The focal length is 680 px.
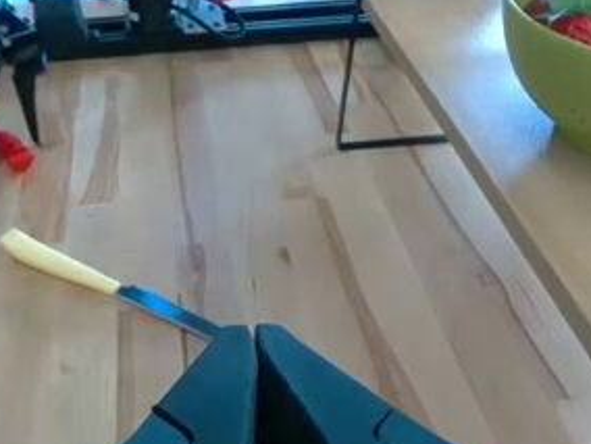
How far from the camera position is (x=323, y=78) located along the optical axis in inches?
29.34

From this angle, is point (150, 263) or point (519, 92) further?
point (150, 263)

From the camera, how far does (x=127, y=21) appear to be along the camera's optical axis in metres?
0.791

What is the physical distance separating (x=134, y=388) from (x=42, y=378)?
0.061m

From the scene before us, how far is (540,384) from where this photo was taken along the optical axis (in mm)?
441

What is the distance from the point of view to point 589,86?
32.0cm

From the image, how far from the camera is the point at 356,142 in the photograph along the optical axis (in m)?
0.647

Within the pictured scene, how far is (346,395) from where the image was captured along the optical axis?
8.1cm

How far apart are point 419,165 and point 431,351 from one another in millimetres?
215

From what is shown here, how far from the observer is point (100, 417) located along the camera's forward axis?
1.294 feet

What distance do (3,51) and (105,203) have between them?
0.484ft

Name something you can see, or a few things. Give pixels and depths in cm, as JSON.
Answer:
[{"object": "knife", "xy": [103, 282], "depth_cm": 47.5}]

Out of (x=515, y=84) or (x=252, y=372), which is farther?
(x=515, y=84)

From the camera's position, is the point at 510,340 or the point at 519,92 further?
the point at 510,340

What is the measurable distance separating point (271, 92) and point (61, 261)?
320 millimetres

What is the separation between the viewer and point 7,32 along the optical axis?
543mm

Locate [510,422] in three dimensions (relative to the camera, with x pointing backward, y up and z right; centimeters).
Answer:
(-41.7, -11.9, 12.6)

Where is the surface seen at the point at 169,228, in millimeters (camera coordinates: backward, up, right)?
(-538, -5, -102)
